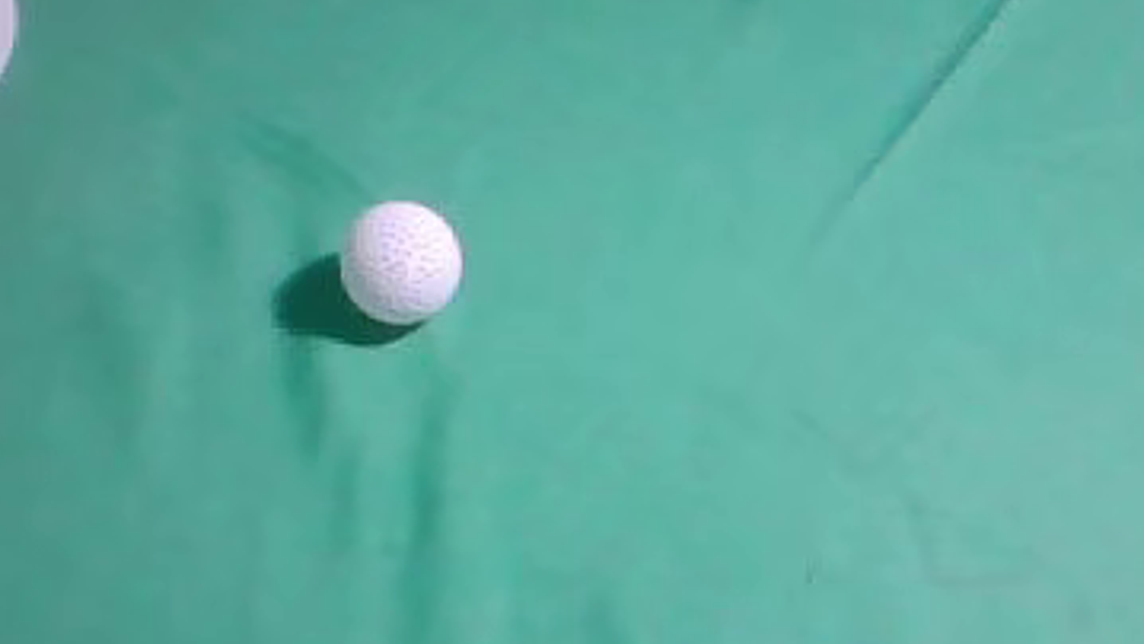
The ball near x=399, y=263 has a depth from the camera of 509 mm.
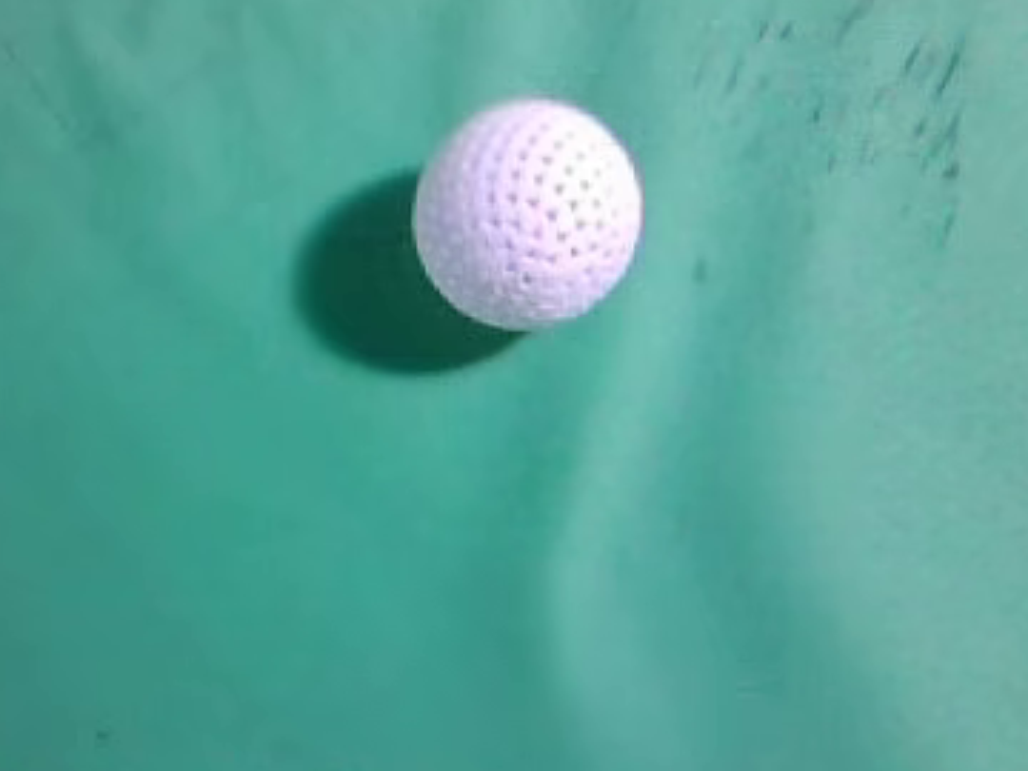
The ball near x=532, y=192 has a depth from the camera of 238 mm.
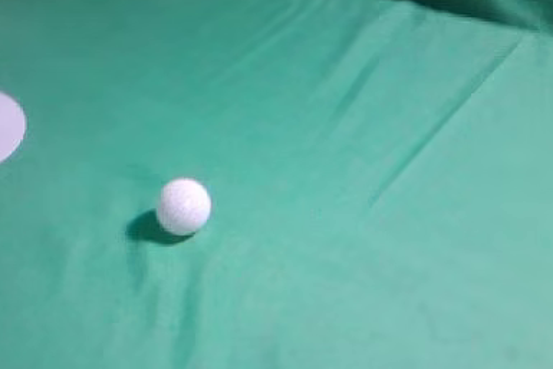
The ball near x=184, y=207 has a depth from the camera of 505 mm.
